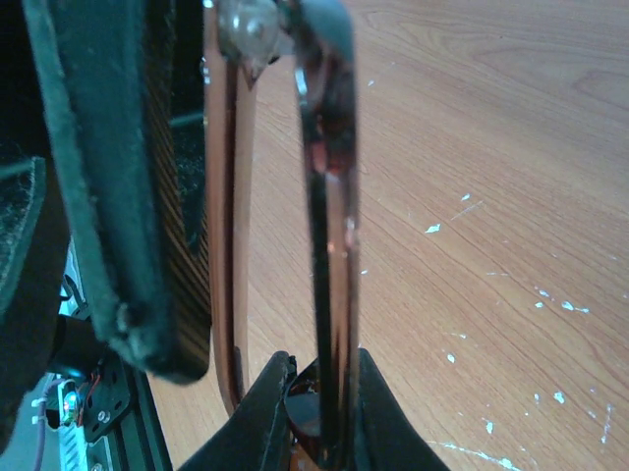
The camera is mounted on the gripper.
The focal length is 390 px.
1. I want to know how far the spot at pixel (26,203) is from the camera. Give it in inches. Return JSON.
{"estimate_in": 2.8}
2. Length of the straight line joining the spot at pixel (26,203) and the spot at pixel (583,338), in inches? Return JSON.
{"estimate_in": 11.5}
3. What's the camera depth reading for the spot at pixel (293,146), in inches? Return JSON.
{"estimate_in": 18.7}
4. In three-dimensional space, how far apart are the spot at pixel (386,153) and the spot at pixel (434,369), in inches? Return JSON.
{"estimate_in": 8.5}
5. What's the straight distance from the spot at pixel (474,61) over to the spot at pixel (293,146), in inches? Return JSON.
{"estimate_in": 8.6}
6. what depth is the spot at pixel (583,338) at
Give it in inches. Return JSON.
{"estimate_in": 9.6}
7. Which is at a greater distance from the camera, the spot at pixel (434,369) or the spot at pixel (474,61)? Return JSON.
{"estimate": "spot at pixel (474,61)"}
